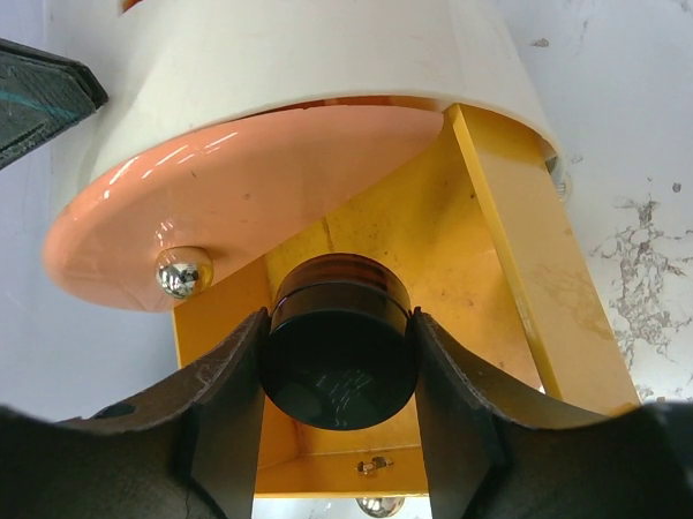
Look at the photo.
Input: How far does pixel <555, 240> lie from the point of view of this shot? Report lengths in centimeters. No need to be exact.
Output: Depth: 16 cm.
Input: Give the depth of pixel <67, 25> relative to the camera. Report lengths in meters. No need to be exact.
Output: About 0.17 m from the camera.
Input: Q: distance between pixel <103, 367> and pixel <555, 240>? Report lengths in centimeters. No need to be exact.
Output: Approximately 62 cm.
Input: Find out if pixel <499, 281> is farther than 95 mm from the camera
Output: yes
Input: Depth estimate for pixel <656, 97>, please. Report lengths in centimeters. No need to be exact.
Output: I'd estimate 24 cm.
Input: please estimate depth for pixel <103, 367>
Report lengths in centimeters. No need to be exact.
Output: It's 60 cm away.
